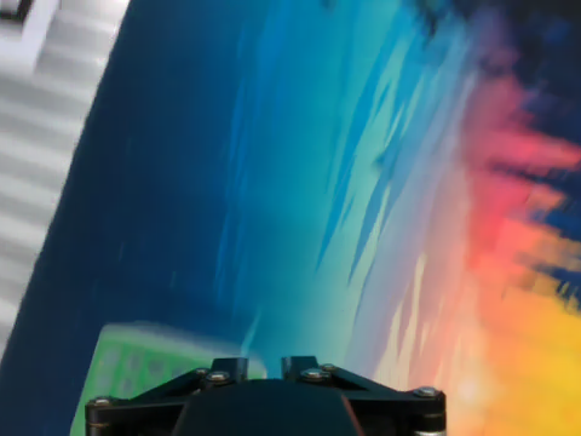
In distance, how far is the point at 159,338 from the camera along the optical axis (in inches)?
20.68

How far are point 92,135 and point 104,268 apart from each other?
139 millimetres

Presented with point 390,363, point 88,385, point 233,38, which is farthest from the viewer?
point 233,38

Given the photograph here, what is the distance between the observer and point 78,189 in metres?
0.547

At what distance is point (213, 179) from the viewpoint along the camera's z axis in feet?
1.826

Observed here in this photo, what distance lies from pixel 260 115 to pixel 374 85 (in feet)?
0.414

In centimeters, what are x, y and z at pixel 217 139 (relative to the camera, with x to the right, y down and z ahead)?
(-7.6, -8.1, 56.5)

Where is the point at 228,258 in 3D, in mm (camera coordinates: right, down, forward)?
(-62, 41, 543)

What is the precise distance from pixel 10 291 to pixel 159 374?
0.225 m

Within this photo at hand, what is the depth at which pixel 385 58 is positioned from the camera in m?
0.597

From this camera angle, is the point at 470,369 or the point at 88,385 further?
the point at 470,369

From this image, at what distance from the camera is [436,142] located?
57.9 centimetres

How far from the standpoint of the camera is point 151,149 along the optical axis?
55.9 centimetres

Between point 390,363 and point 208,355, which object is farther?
point 390,363

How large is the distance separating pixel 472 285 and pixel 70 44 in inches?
19.16

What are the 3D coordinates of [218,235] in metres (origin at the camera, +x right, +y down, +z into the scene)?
(-0.072, 0.018, 0.546)

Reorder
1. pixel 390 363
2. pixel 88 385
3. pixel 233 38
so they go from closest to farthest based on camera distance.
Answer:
pixel 88 385 < pixel 390 363 < pixel 233 38

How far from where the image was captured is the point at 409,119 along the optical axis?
583 millimetres

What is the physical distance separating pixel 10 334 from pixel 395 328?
375 mm

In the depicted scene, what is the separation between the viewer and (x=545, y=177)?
578mm

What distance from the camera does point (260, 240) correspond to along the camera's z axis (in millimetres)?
548

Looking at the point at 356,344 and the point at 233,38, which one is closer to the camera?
the point at 356,344

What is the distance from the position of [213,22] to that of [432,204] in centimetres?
30.4
